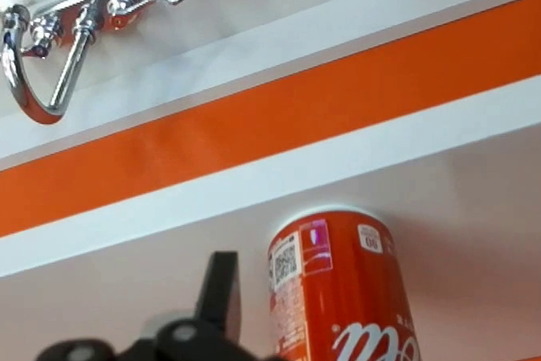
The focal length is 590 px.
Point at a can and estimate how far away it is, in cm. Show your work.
Position in the image: (342, 291)
Opposite edges: (273, 326), (406, 296)
Size in the image = sqrt((406 - 273)^2 + (326 - 296)^2) = 136 px
Real size: about 5.5 cm
Depth = focal length * real size / size in the image = 590 * 5.5 / 136 = 23.9 cm
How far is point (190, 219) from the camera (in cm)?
25.1
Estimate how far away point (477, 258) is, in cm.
28.4
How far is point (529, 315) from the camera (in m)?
0.328
